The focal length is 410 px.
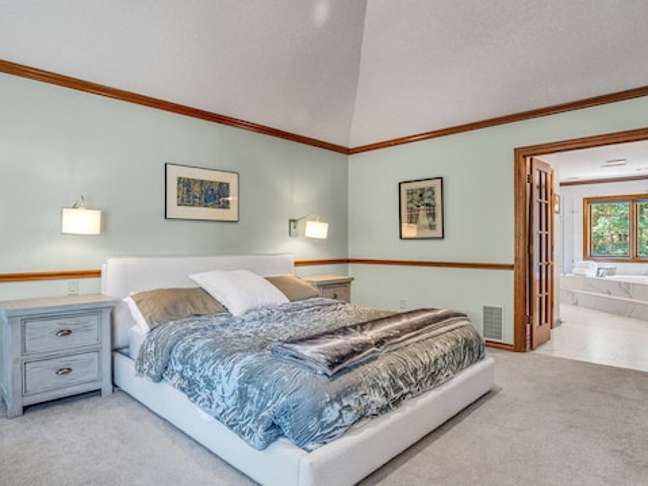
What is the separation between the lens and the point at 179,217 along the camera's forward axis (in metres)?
3.86

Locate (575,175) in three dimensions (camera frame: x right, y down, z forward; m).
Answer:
(4.83, -1.31, 8.55)

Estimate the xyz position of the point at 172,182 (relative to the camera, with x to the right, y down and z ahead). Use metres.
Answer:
(-1.45, -0.58, 3.79)

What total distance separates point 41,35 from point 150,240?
177 centimetres

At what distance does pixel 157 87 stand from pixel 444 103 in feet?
9.60

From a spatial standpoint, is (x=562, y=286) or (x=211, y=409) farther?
(x=562, y=286)

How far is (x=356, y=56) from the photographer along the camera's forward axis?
4.06 metres

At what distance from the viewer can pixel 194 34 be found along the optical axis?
311 centimetres

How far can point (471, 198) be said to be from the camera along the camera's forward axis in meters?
4.86

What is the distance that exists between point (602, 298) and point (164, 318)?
25.4ft

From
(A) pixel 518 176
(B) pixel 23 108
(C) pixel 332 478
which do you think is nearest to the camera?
(C) pixel 332 478

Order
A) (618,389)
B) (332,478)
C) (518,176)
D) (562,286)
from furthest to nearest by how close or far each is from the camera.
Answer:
(562,286) → (518,176) → (618,389) → (332,478)

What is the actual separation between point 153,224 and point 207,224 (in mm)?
588

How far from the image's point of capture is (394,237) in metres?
5.49

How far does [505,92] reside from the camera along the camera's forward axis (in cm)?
422

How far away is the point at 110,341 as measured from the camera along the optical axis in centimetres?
294

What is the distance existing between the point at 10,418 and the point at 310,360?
2104 mm

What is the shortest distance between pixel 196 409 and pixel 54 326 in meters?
1.25

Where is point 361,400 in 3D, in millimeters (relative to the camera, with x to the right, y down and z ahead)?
(174, 756, 2009)

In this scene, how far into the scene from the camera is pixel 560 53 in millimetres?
3633

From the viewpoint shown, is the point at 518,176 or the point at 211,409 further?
the point at 518,176

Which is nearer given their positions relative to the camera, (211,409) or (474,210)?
(211,409)

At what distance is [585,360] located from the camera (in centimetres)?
433
